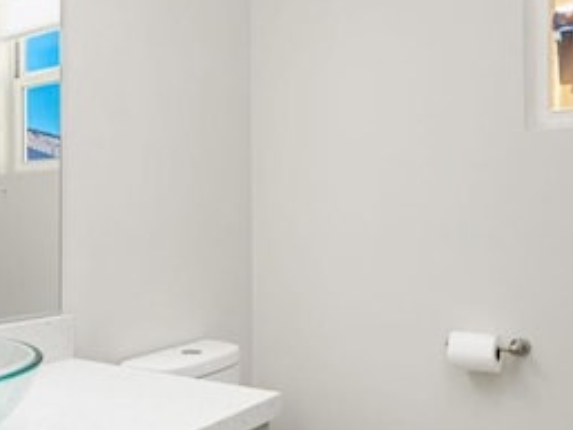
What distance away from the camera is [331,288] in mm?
2128

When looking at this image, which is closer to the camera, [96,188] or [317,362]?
[96,188]

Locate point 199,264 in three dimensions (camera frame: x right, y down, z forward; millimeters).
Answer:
(-260, 146, 2032)

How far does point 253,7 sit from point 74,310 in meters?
1.19

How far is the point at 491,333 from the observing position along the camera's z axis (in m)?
1.86

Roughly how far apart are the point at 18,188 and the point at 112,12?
0.53 m

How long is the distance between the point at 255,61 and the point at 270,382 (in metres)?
1.05

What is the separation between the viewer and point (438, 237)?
6.37 ft

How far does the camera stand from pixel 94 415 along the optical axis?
111cm

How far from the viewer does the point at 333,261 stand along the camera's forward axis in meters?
2.13

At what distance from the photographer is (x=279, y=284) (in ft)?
7.33

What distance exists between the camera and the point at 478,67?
188 cm

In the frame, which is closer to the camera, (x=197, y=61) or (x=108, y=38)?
(x=108, y=38)

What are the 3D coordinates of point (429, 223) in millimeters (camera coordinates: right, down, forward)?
(390, 27, 1954)

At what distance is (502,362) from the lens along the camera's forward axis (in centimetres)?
184

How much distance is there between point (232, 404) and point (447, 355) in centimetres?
87

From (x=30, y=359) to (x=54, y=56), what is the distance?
0.85 m

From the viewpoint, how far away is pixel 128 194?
1.78 m

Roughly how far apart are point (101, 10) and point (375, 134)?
0.84 metres

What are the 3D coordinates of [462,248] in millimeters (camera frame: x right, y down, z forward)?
(469, 92, 1905)
